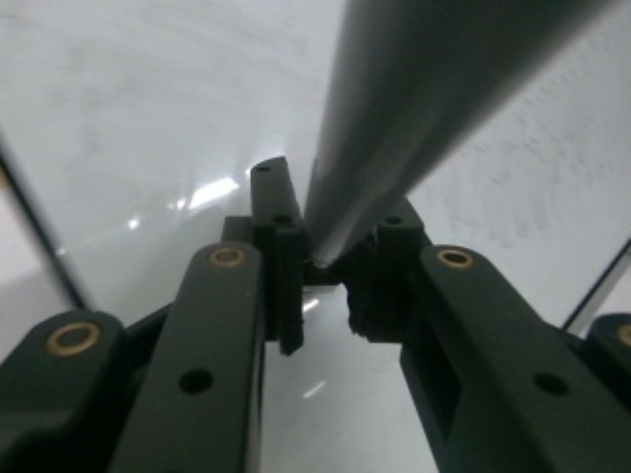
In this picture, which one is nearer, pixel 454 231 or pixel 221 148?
pixel 221 148

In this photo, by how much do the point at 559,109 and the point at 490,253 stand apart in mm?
105

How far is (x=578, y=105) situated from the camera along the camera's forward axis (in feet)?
0.779

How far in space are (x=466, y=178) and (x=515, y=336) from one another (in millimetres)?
121

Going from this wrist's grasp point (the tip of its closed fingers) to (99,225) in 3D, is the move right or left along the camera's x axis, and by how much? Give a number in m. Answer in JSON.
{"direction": "left", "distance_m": 0.048}

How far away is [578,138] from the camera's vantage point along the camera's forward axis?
0.753 ft

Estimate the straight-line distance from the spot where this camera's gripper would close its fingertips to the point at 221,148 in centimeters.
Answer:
3.2

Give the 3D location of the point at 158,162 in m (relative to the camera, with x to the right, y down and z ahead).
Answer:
(-0.040, -0.019, 0.107)

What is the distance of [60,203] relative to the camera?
93 millimetres

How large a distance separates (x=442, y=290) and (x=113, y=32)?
0.102 metres

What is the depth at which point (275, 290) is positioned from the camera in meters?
0.088

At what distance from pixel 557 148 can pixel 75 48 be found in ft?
0.690

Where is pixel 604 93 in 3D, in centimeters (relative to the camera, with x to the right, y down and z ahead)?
(16.7, -8.3, 25.7)

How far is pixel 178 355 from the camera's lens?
5.6 centimetres

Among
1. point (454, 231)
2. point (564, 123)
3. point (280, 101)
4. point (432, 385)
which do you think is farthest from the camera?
point (564, 123)

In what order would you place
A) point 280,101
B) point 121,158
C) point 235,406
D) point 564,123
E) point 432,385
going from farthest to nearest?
point 564,123 → point 280,101 → point 121,158 → point 432,385 → point 235,406

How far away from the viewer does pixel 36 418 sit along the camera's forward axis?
0.153 feet

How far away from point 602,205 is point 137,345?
239 millimetres

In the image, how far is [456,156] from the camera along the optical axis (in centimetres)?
17.2

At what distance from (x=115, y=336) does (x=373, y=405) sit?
0.293 ft

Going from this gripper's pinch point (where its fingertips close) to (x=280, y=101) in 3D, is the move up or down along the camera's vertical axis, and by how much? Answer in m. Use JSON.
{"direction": "up", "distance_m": 0.037}

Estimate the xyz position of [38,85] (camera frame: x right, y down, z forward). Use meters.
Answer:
(-0.064, -0.035, 0.095)

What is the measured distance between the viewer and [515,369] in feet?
0.184

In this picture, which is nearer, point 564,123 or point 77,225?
point 77,225

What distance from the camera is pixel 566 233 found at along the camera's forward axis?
205 millimetres

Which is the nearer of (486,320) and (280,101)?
(486,320)

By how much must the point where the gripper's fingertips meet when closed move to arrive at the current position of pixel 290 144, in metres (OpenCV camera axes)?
(-0.005, -0.023, 0.023)
